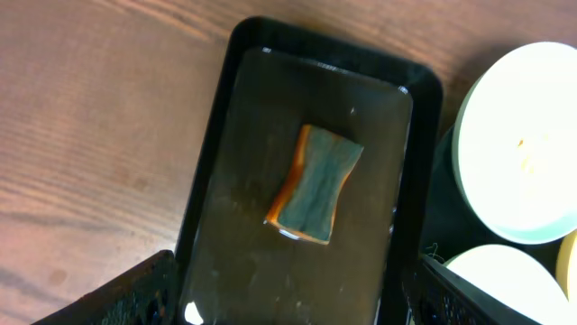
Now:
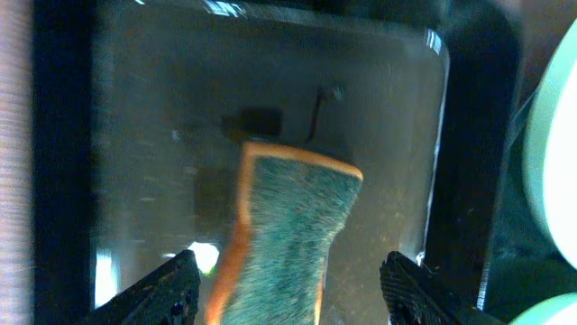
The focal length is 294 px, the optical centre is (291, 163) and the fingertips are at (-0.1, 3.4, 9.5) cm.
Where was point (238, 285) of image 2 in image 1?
[294, 191]
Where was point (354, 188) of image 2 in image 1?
[358, 153]
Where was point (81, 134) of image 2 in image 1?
[224, 111]
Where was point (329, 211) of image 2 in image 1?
[345, 160]
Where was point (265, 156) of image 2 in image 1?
[315, 129]
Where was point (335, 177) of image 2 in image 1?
[350, 144]
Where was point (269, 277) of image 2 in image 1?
[309, 195]
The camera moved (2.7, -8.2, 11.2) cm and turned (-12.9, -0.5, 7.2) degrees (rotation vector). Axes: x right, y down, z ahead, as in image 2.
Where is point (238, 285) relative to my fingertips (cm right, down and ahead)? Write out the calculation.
In image 1: (294, 191)
Lens distortion: small
Corrected for the turn = (294, 191) rotated by (12.9, 0.5, -7.2) degrees = (296, 124)
Shift in y = 124 − 285 = -161 px
Pixels from centre = 124 − 163 = -39 px
Depth = (focal length × move down − pixels from centre × move ahead) ÷ shift = (294 × (-8.2) − (-39) × 11.2) ÷ (-161) = (-2410.8 − (-436.8)) ÷ (-161) = -1974 ÷ (-161) = 12.3 cm
Right of the camera = (x − centre x) × depth ÷ focal length = (238 − 291) × 12.3 ÷ 294 = -2.2 cm
Down from the camera = (y − centre y) × depth ÷ focal length = (285 − 163) × 12.3 ÷ 294 = 5.1 cm
From the fingertips = (right, down, depth) − fingertips = (-2.2, 5.1, 12.3) − (-0.1, 3.4, 9.5) = (-2.1, 1.7, 2.8) cm
If I closed now, would that point be between the fingertips? no
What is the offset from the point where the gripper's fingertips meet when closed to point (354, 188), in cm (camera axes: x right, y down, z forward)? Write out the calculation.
In image 1: (358, 153)
Lens distortion: small
Corrected for the turn = (358, 153) rotated by (12.9, 0.5, -7.2) degrees = (357, 76)
Shift in y = 76 − 188 = -112 px
Pixels from centre = 76 − 163 = -87 px
Depth = (focal length × move down − pixels from centre × move ahead) ÷ shift = (294 × (-8.2) − (-87) × 11.2) ÷ (-112) = (-2410.8 − (-974.4)) ÷ (-112) = -1436.4 ÷ (-112) = 12.8 cm
Right of the camera = (x − centre x) × depth ÷ focal length = (354 − 291) × 12.8 ÷ 294 = 2.7 cm
Down from the camera = (y − centre y) × depth ÷ focal length = (188 − 163) × 12.8 ÷ 294 = 1.1 cm
From the fingertips = (right, down, depth) − fingertips = (2.7, 1.1, 12.8) − (-0.1, 3.4, 9.5) = (2.8, -2.3, 3.3) cm
If I closed now, would that point be between the fingertips? no
